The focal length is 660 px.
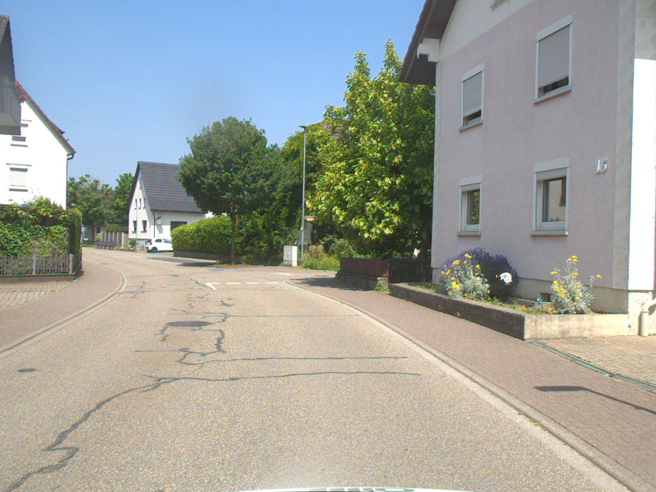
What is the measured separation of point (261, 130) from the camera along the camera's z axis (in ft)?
128

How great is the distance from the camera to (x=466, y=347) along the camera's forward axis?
984cm

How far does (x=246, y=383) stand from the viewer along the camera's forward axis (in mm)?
7468

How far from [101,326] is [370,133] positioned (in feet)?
38.7

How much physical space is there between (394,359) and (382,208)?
36.2 ft

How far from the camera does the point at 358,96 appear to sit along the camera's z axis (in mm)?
22591

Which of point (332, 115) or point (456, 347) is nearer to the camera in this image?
point (456, 347)

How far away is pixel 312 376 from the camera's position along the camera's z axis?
783 cm

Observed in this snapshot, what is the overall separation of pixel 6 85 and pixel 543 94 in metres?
22.1

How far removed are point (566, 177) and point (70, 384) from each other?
9.75 meters

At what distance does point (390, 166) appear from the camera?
20548 mm

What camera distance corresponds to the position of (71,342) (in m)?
10.4

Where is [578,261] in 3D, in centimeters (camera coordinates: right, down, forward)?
(468, 28, 1241)

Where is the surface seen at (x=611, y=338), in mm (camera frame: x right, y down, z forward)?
(4577, 1418, 10686)

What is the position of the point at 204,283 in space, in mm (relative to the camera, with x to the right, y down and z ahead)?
(-4755, 1362, 25466)

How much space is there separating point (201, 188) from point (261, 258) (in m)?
8.39

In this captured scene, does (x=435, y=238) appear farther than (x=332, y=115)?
No

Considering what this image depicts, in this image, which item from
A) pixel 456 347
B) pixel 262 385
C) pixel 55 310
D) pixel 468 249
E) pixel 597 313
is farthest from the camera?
pixel 468 249

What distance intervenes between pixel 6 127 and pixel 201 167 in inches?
386

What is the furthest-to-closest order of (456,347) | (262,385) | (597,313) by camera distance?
(597,313) → (456,347) → (262,385)

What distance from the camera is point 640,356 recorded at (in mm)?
8995

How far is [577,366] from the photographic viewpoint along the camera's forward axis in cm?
850

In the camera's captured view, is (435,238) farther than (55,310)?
Yes
